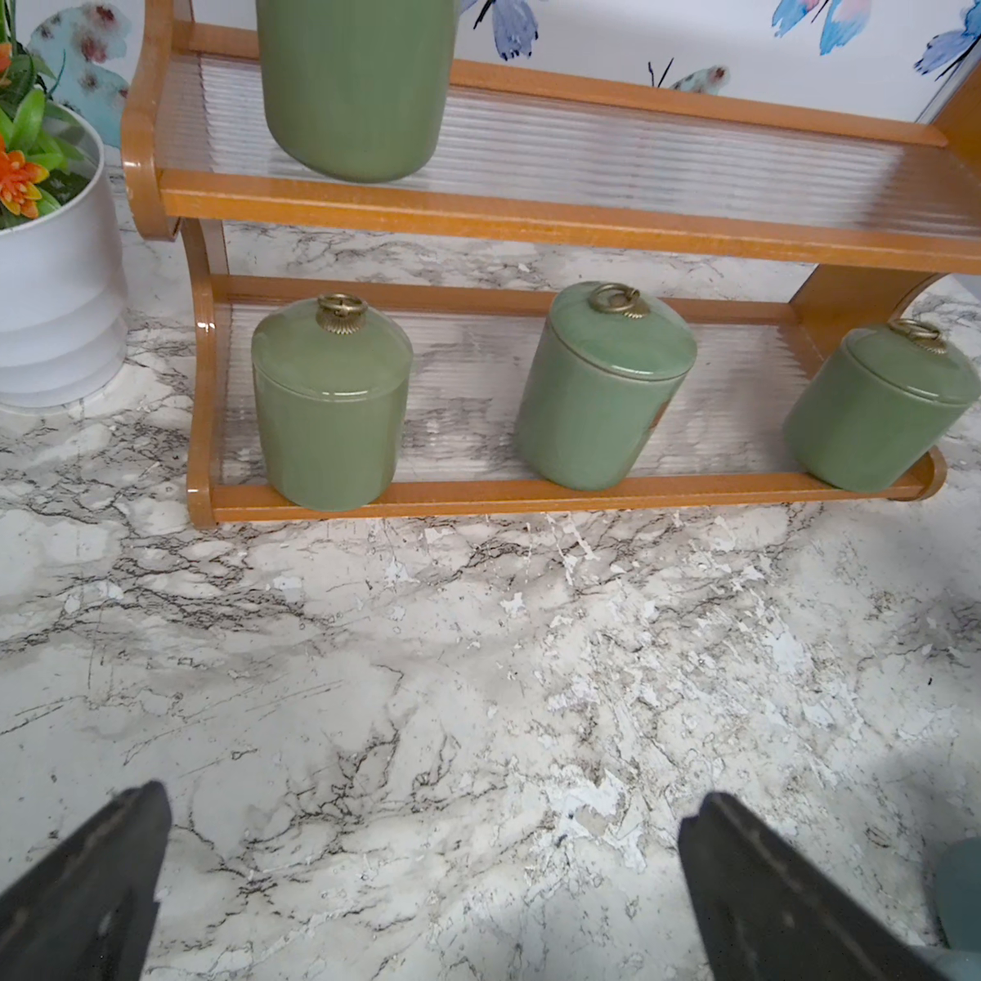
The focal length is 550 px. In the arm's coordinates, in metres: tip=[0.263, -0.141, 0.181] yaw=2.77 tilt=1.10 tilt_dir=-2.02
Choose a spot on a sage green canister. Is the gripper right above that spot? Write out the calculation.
Sage green canister: pixel (328, 349)
Spot straight below the gripper: (355, 879)
Error right in the picture ≈ -0.031 m
Error up in the picture ≈ 0.179 m
Picture right, in the arm's axes = (cos(yaw), sin(yaw)) = (cos(2.77), sin(2.77)) = (-0.932, 0.363)
Picture up, in the arm's axes = (-sin(yaw), cos(yaw)) = (-0.363, -0.932)
Move = error right × picture right + error up × picture up = -0.031 × (-0.932, 0.363) + 0.179 × (-0.363, -0.932) = (-0.036, -0.178) m
New position = tip + move = (0.263, -0.141) + (-0.036, -0.178) = (0.227, -0.319) m
Distance to move = √((-0.036)² + (-0.178)²) = 0.182 m
Lined up (within 0.02 m)? 0.182 ≥ 0.02, so no
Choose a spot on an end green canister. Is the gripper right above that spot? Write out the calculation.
End green canister: pixel (895, 386)
Spot straight below the gripper: (355, 879)
Error right in the picture ≈ 0.279 m
Error up in the picture ≈ 0.214 m
Picture right, in the arm's axes = (cos(yaw), sin(yaw)) = (cos(2.77), sin(2.77)) = (-0.932, 0.363)
Picture up, in the arm's axes = (-sin(yaw), cos(yaw)) = (-0.363, -0.932)
Move = error right × picture right + error up × picture up = 0.279 × (-0.932, 0.363) + 0.214 × (-0.363, -0.932) = (-0.338, -0.098) m
New position = tip + move = (0.263, -0.141) + (-0.338, -0.098) = (-0.075, -0.239) m
Distance to move = √((-0.338)² + (-0.098)²) = 0.352 m
Lined up (within 0.02 m)? 0.352 ≥ 0.02, so no
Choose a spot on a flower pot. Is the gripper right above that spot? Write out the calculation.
Flower pot: pixel (12, 301)
Spot straight below the gripper: (355, 879)
Error right in the picture ≈ -0.182 m
Error up in the picture ≈ 0.209 m
Picture right, in the arm's axes = (cos(yaw), sin(yaw)) = (cos(2.77), sin(2.77)) = (-0.932, 0.363)
Picture up, in the arm's axes = (-sin(yaw), cos(yaw)) = (-0.363, -0.932)
Move = error right × picture right + error up × picture up = -0.182 × (-0.932, 0.363) + 0.209 × (-0.363, -0.932) = (0.094, -0.261) m
New position = tip + move = (0.263, -0.141) + (0.094, -0.261) = (0.357, -0.402) m
Distance to move = √(0.094² + (-0.261)²) = 0.277 m
Lined up (within 0.02 m)? 0.277 ≥ 0.02, so no
